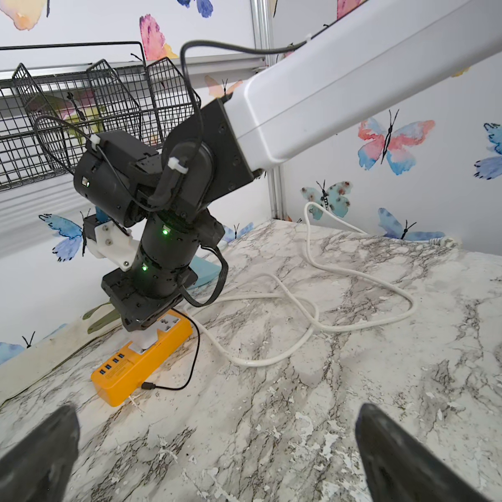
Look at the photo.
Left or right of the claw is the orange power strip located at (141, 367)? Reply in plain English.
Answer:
Looks like left.
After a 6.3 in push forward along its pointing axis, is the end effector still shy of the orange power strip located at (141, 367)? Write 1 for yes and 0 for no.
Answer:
1
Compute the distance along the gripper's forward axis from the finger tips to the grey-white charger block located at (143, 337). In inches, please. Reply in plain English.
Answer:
Approx. 10.2 in.
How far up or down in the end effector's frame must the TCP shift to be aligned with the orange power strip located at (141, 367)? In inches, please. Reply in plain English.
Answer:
The up/down move of the end effector in its own frame that lines it up with the orange power strip located at (141, 367) is 8.5 in down.
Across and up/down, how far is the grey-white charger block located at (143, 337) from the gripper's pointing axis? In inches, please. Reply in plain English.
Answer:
You'd move 3.9 in to the left and 8.0 in down.
